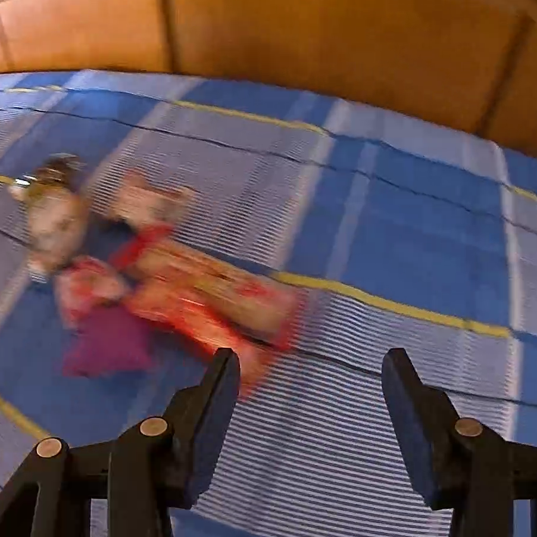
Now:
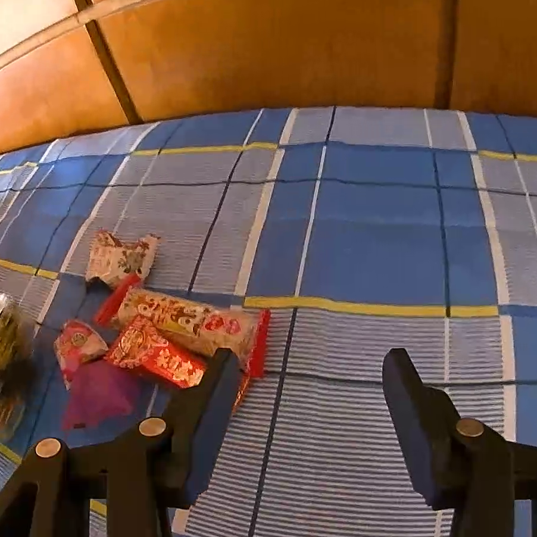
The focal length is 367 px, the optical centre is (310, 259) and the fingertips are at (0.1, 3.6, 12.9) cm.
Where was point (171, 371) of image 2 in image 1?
[197, 331]
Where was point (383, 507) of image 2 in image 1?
[390, 499]
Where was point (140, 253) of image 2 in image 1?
[172, 203]
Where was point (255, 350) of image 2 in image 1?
[286, 325]
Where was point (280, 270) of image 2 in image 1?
[315, 252]
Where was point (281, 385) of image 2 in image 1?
[306, 365]
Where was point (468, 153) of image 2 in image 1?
[498, 184]
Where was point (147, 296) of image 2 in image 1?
[176, 248]
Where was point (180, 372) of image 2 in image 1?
[207, 334]
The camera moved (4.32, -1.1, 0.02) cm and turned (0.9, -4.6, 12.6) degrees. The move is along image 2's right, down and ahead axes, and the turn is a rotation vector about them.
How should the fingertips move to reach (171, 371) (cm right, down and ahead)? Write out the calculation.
In image 1: (197, 331)
Lens distortion: too large to triangulate
Depth ≈ 18.7 cm
Right of the camera ≈ -7.7 cm
Down from the camera ≈ 6.2 cm
Offset = (right, down, depth) − fingertips = (-7.7, 6.2, 18.7) − (0.1, 3.6, 12.9) = (-7.8, 2.6, 5.8) cm
Would the fingertips close on that exact spot? no
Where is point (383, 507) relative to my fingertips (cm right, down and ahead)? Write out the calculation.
In image 1: (390, 499)
Lens distortion: too large to triangulate
Depth ≈ 15.3 cm
Right of the camera ≈ 3.7 cm
Down from the camera ≈ 12.6 cm
Offset = (right, down, depth) − fingertips = (3.7, 12.6, 15.3) − (0.1, 3.6, 12.9) = (3.6, 9.0, 2.4) cm
Would the fingertips close on that exact spot? no
